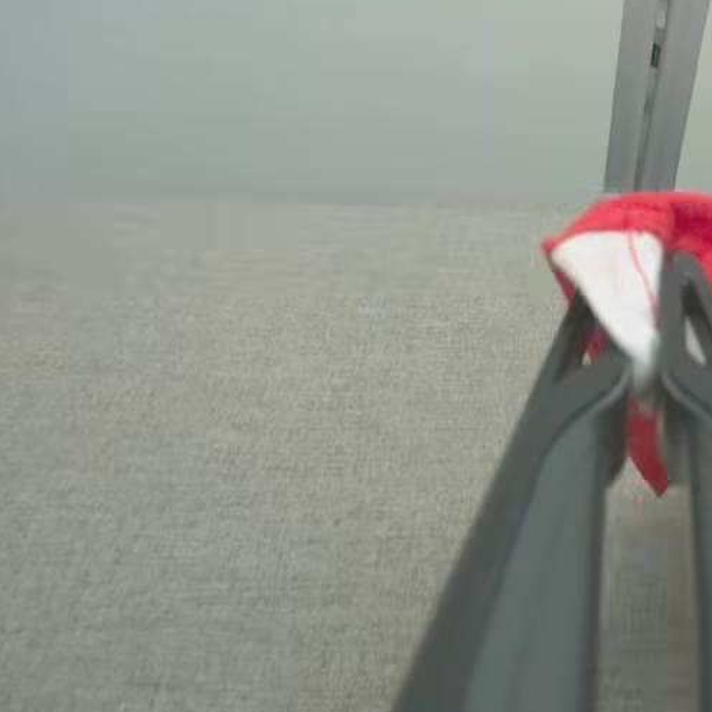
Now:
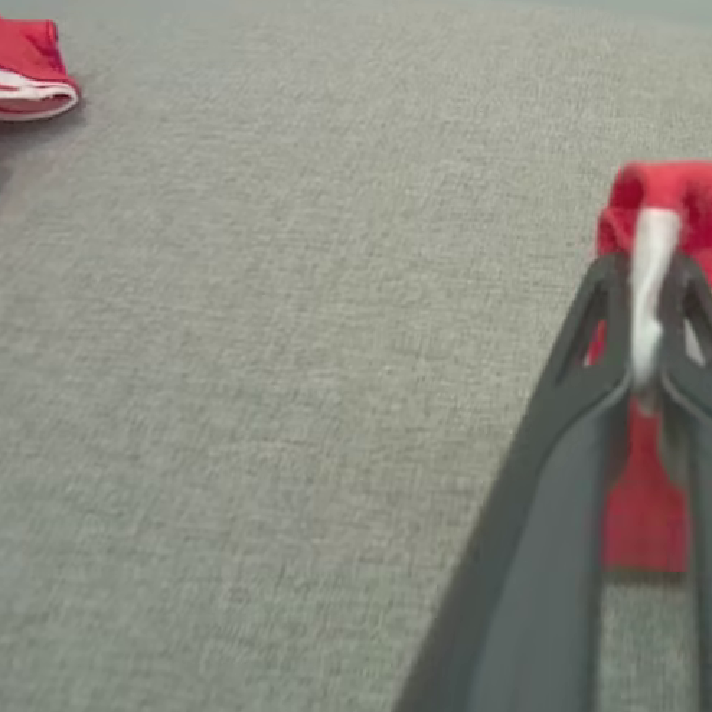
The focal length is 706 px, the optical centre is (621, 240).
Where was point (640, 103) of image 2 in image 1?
[432, 338]
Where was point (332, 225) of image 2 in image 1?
[79, 532]
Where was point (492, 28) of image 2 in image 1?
[289, 260]
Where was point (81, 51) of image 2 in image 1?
out of view
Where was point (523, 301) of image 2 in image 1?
[283, 604]
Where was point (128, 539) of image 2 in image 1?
out of view
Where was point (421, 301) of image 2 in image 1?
[169, 620]
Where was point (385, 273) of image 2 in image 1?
[133, 587]
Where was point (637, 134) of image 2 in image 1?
[425, 377]
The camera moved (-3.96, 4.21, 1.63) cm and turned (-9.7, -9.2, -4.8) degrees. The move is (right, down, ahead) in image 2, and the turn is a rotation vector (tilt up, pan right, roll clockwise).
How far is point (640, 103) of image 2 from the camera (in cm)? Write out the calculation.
Same point in image 1: (432, 338)
Lens distortion: small
Without the rotation = (432, 338) rotated by (9.7, 9.2, 4.8) degrees = (548, 206)
Shift in y = 206 − 103 = 103 px
Pixels from centre = 206 − 240 = -34 px
Depth = (focal length × move down − pixels from centre × move ahead) ÷ shift = (706 × 4.21 − (-34) × 1.63) ÷ 103 = (2972.26 − (-55.42)) ÷ 103 = 3027.68 ÷ 103 = 29.4 cm
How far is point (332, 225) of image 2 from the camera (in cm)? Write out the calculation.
Same point in image 1: (79, 532)
Lens distortion: too large to triangulate
Estimated depth ≈ 22.1 cm
